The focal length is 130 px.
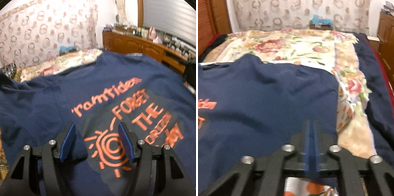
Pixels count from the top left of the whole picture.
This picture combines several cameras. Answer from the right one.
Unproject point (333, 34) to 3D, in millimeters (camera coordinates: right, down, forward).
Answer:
(350, -609, 1135)

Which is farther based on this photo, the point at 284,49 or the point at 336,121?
the point at 284,49

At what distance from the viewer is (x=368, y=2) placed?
4.283 feet

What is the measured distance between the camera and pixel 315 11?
1.633 meters

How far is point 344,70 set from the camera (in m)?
0.741

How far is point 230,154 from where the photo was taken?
0.547 ft

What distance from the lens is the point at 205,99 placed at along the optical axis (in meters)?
0.258

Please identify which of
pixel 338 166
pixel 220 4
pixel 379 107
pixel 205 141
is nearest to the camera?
pixel 338 166

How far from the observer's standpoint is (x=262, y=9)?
5.630 ft

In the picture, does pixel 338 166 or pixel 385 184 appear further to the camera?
pixel 338 166

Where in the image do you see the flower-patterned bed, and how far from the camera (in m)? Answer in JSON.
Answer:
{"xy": [292, 47], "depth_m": 1.017}

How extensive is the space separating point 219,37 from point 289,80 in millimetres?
1368

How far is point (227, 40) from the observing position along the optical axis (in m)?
1.175

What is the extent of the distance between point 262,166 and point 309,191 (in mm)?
102

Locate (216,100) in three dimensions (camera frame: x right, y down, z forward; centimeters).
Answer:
(-17.5, 0.7, 25.0)

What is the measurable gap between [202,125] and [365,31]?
7.178ft

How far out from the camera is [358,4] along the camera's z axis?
4.500 feet

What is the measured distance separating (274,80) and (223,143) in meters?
0.156
